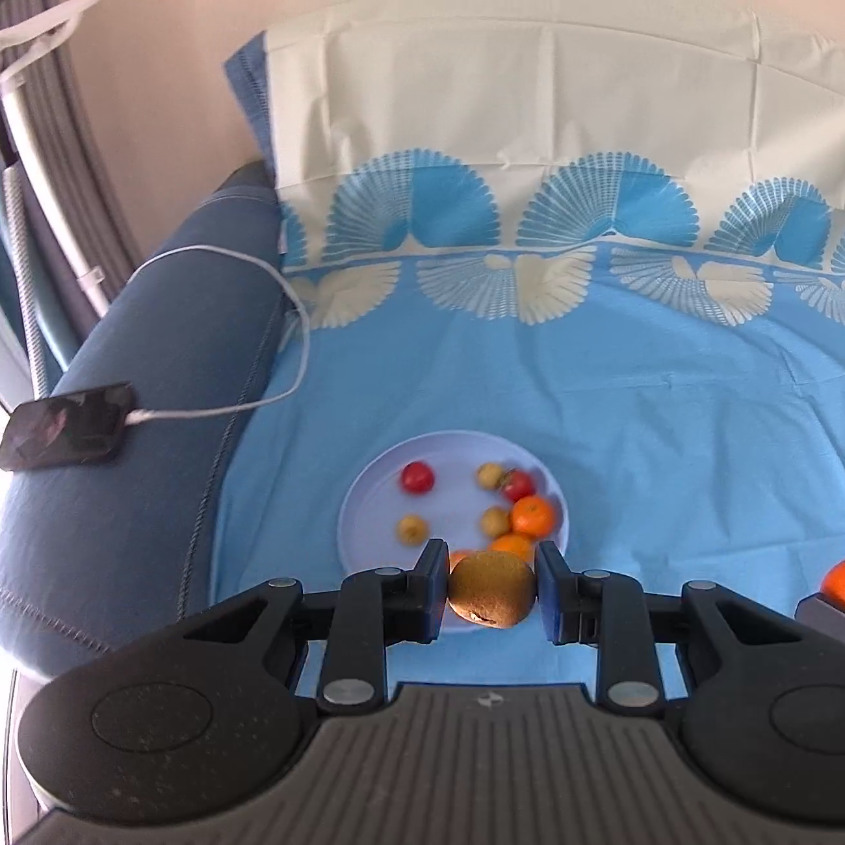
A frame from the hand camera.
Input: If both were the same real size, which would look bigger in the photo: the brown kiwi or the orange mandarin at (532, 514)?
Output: The brown kiwi
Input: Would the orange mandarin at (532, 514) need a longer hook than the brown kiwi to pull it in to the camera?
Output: Yes
